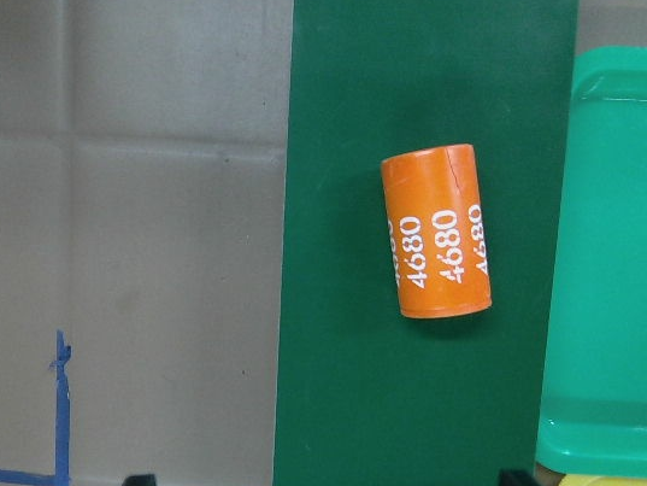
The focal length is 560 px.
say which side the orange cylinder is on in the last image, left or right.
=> right
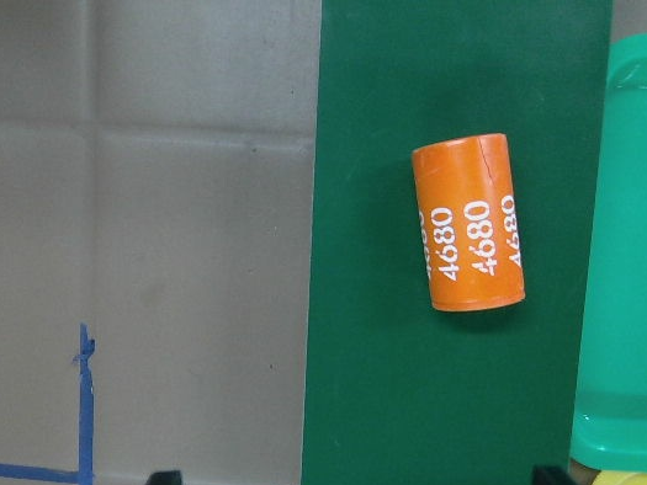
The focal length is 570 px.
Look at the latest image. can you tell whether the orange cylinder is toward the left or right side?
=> right
